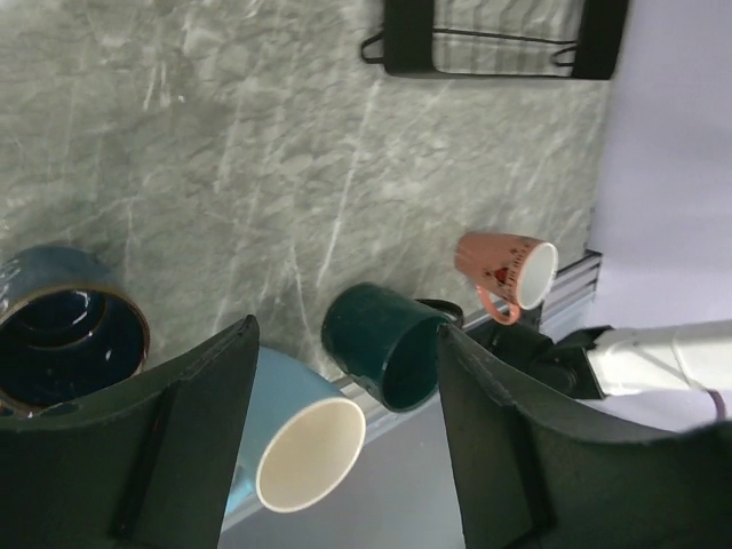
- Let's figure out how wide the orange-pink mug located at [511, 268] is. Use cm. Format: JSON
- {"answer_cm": 8.9}
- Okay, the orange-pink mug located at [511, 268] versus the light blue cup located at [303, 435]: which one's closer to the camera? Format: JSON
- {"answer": "light blue cup"}
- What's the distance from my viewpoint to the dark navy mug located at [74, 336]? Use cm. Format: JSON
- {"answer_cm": 24.9}
